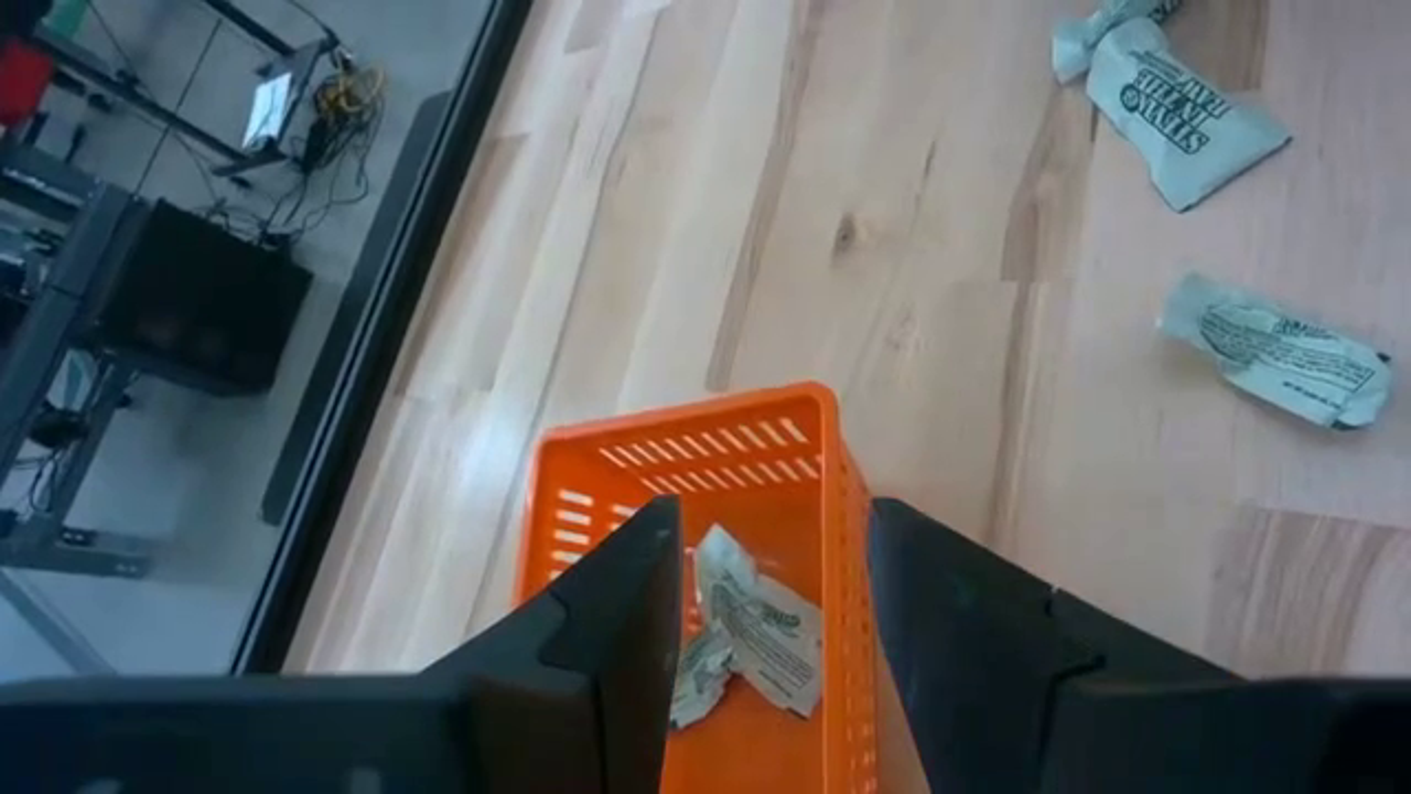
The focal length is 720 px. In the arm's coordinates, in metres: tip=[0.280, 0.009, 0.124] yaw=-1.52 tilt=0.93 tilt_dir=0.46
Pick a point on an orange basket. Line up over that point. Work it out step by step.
Orange basket: pixel (741, 451)
Where the gripper would land: (953, 641)
Gap right in the picture ≈ -0.051 m
Gap up in the picture ≈ 0.058 m
Picture right, in the arm's axes = (cos(yaw), sin(yaw)) = (cos(-1.52), sin(-1.52)) = (0.051, -0.999)
Picture up, in the arm's axes = (-sin(yaw), cos(yaw)) = (0.999, 0.051)
Move = gap right * picture right + gap up * picture up = -0.051 * (0.051, -0.999) + 0.058 * (0.999, 0.051) = (0.055, 0.054) m
Goal = tip + move = (0.280, 0.009) + (0.055, 0.054) = (0.335, 0.063) m
Distance to move = sqrt(0.055^2 + 0.054^2) = 0.077 m
Lined up already (within 0.02 m)? 0.077 >= 0.02, so no
